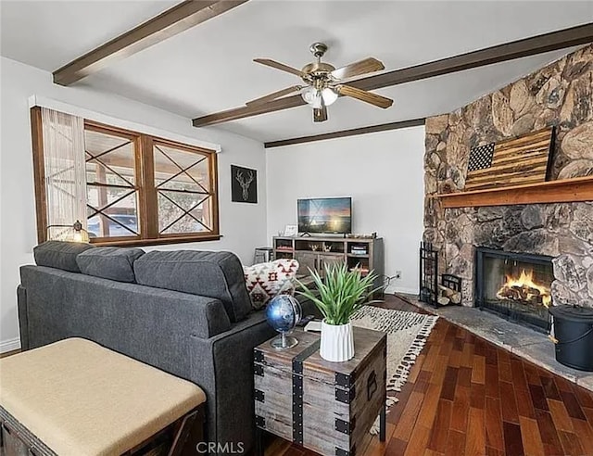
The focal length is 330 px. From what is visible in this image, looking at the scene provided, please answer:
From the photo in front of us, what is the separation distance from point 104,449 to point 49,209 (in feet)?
9.49

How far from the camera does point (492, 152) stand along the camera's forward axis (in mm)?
3590

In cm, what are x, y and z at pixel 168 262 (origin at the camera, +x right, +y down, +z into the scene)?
(-64, 17, 166)

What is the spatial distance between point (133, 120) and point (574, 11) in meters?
4.18

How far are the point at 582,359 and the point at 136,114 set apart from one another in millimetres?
4857

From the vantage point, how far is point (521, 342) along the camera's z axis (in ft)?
9.55

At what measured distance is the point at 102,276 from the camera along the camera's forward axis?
193 centimetres

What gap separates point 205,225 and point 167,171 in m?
0.99

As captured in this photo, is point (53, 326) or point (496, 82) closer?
point (53, 326)

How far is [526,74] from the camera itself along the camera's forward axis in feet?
10.5

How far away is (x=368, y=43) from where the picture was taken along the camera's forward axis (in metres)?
2.63

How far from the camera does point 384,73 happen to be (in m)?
3.18

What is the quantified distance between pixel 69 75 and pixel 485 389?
422 cm

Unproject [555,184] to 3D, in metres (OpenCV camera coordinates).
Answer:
(2.11, -0.35, 2.71)

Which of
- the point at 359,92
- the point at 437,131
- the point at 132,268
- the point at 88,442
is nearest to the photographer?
the point at 88,442

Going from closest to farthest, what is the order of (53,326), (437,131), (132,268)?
(132,268) → (53,326) → (437,131)

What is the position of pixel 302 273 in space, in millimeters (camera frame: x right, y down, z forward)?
(94, 718, 5215)

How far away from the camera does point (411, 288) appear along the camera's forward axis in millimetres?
4906

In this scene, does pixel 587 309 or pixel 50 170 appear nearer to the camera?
pixel 587 309

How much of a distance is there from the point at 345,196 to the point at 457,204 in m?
1.85

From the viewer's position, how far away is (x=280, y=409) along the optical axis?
1464mm

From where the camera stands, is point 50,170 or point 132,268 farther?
point 50,170

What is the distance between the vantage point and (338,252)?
5016 mm
